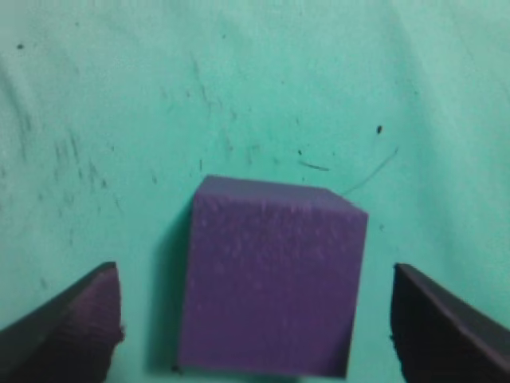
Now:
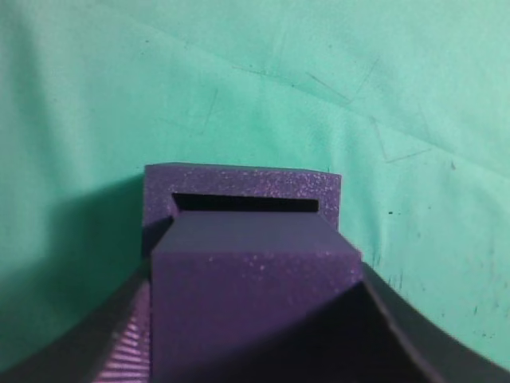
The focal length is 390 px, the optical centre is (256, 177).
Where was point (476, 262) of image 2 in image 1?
[179, 91]
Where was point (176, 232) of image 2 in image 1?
moved
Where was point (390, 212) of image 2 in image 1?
[24, 48]
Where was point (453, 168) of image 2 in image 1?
out of view
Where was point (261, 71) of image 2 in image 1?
out of view
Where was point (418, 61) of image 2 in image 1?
out of view
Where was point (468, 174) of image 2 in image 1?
out of view
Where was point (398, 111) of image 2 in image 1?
out of view
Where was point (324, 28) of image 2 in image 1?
out of view
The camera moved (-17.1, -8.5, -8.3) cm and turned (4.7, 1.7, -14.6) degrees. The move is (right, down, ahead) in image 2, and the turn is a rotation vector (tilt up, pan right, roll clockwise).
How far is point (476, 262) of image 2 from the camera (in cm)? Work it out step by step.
In image 1: (179, 91)
Lens distortion: small
With the camera's turn undone = (179, 91) rotated by (-4.7, -1.7, 14.6) degrees = (188, 106)
Shift in x = 188 - 476 = -288 px
Pixels from centre = 188 - 256 = -68 px
Depth = (focal length * move right - pixels from centre * move ahead) / shift = (390 * (-17.1) - (-68) * (-8.3)) / (-288) = (-6669 - 564.4) / (-288) = -7233.4 / (-288) = 25.1 cm
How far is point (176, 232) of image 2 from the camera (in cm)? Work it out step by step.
In image 1: it moved, so can't triangulate
Estimated depth: about 12.0 cm
